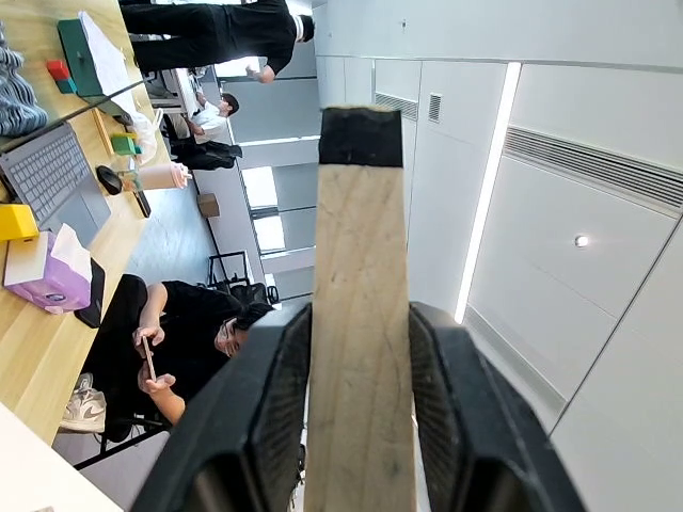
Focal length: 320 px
Operator: Depth reading at the wooden leg at [360, 203]? Reply in plain English.
Robot: The wooden leg at [360, 203] has a depth from the camera of 9.8 cm.
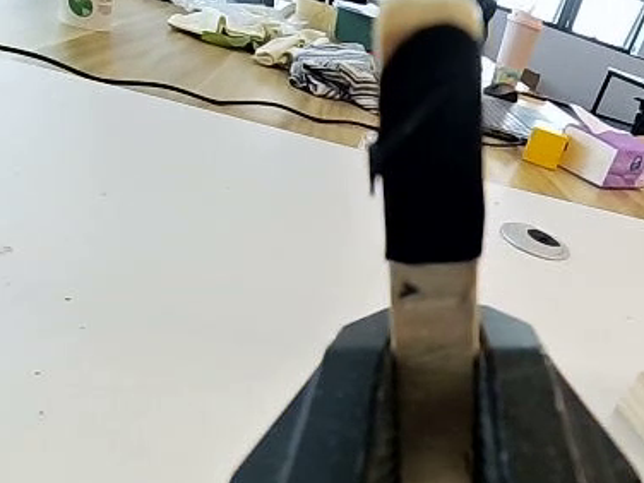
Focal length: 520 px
Operator: Depth reading at the point at [29, 77]? Reply in plain English.
Robot: The point at [29, 77] has a depth from the camera of 48.9 cm.
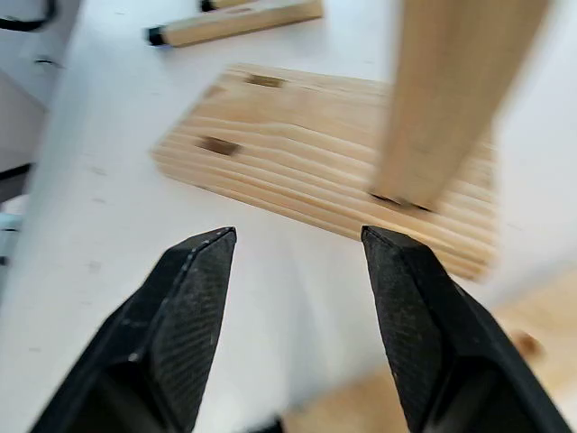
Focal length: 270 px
Operator: Depth reading at the point at [403, 218]? Reply in plain English.
Robot: The point at [403, 218] has a depth from the camera of 16.6 cm.
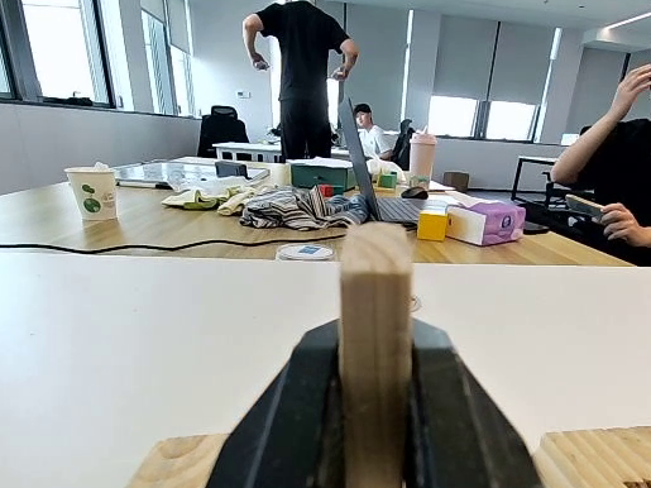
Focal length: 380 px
Operator: Depth reading at the point at [353, 281]? Reply in plain English.
Robot: The point at [353, 281] has a depth from the camera of 6.3 cm.
